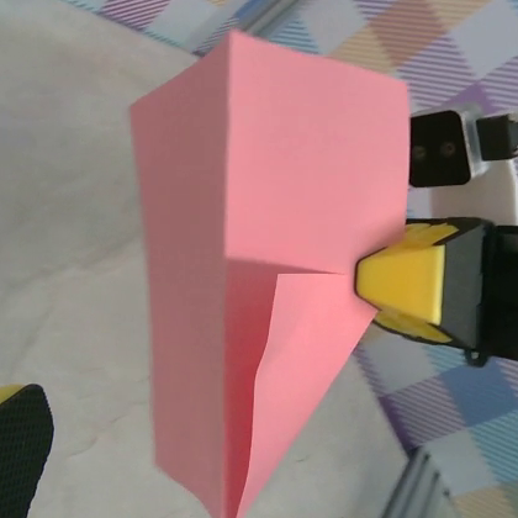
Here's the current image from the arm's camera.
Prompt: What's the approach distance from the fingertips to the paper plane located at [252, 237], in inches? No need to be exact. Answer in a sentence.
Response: The along-axis distance from the fingertips to the paper plane located at [252, 237] works out to 4 inches.

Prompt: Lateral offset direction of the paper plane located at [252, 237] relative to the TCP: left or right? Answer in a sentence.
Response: To bring the tool in line with the paper plane located at [252, 237], nudge it left.

